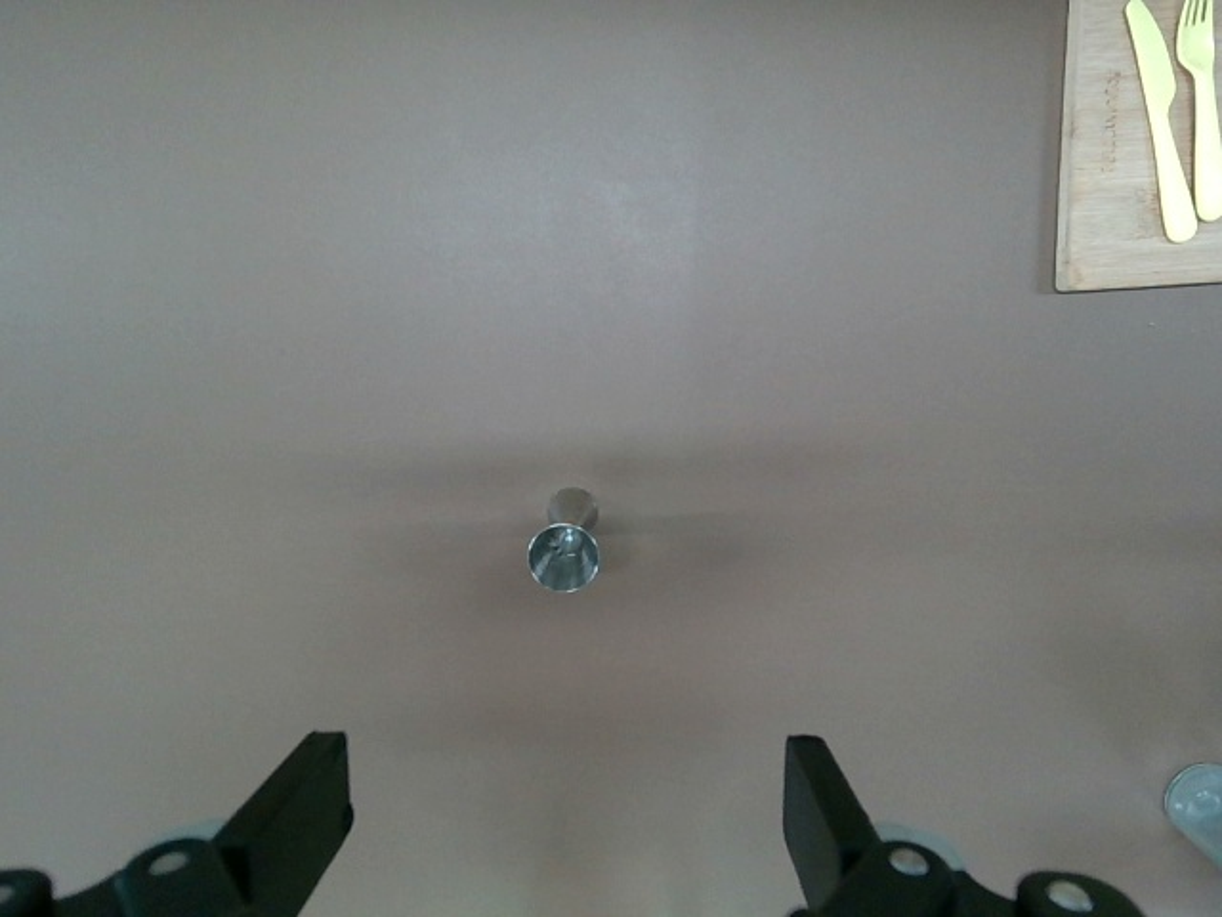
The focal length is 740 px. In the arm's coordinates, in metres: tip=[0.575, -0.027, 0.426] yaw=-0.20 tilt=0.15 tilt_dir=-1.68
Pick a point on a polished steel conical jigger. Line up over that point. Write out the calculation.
Polished steel conical jigger: at (562, 554)
Spot straight below the gripper: (596, 417)
Error right in the picture ≈ -0.023 m
Error up in the picture ≈ -0.074 m
Picture right, in the arm's axes = (cos(yaw), sin(yaw)) = (cos(-0.20), sin(-0.20)) = (0.980, -0.199)
Picture up, in the arm's axes = (-sin(yaw), cos(yaw)) = (0.199, 0.980)
Move = error right × picture right + error up × picture up = -0.023 × (0.980, -0.199) + (-0.074) × (0.199, 0.980) = (-0.037, -0.068) m
New position = tip + move = (0.575, -0.027) + (-0.037, -0.068) = (0.538, -0.095) m
Length of the move = √((-0.037)² + (-0.068)²) = 0.077 m
Lined up before moving (within 0.02 m)? 0.077 ≥ 0.02, so no
